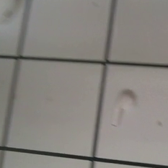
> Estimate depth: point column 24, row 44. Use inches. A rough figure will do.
Around 13 in.
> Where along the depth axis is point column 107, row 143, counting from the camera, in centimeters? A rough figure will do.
Around 28 cm.
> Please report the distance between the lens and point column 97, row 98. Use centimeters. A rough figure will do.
Around 30 cm.
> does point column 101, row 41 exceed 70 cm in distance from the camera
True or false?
False.
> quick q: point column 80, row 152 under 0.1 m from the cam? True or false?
False.
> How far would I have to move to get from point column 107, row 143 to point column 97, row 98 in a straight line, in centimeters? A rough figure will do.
Around 5 cm.
